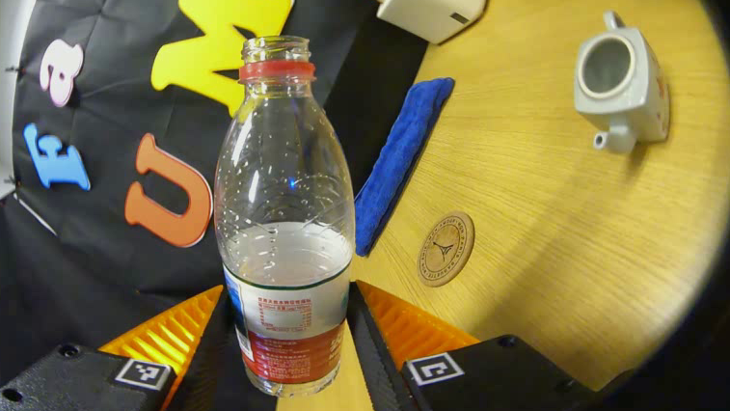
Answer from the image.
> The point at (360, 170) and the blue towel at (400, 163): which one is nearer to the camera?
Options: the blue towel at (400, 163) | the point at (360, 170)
the blue towel at (400, 163)
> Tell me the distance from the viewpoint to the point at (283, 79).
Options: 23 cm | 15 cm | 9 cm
9 cm
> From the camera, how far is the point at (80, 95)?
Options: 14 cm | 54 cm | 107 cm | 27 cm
54 cm
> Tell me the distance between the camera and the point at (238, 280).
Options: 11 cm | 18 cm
11 cm
